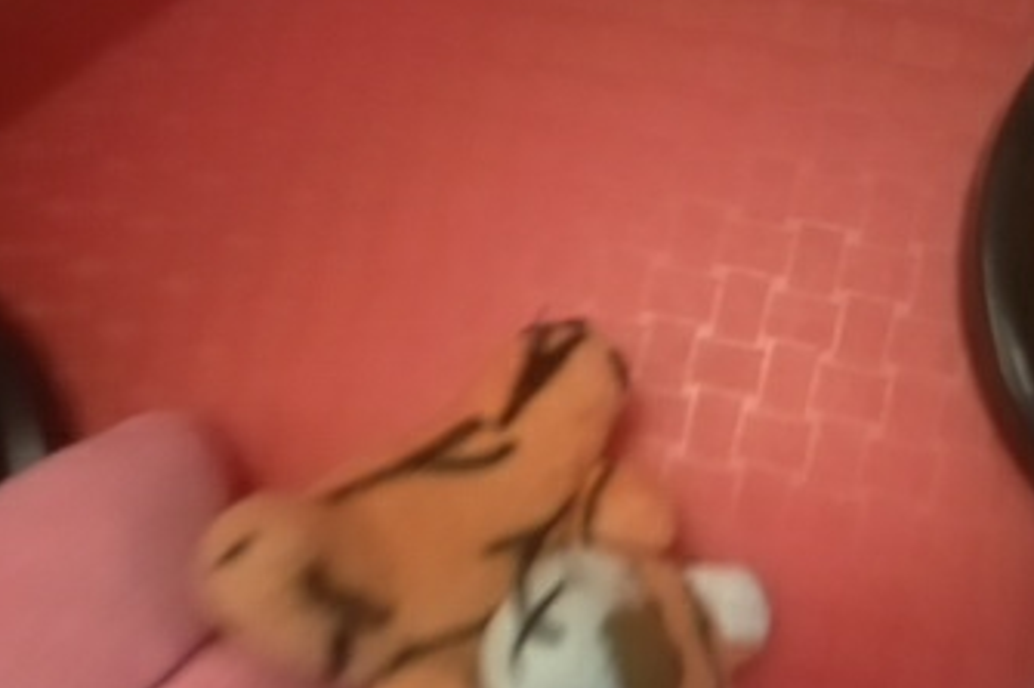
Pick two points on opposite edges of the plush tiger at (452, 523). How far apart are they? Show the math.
True span ~ 5.0 cm
Endpoints: (308, 674), (617, 351)
Span in the image = sqrt((617 - 308)**2 + (674 - 351)**2) = 447 px
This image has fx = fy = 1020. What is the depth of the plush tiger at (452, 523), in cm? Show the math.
Depth = focal length * true span / span in the image = 1020 * 5.0 / 447 = 11.4 cm
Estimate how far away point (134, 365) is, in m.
0.148
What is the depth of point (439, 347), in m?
0.143
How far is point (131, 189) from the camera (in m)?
0.151
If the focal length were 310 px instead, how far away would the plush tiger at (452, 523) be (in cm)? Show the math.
Depth = focal length * true span / span in the image = 310 * 5.0 / 447 = 3.5 cm
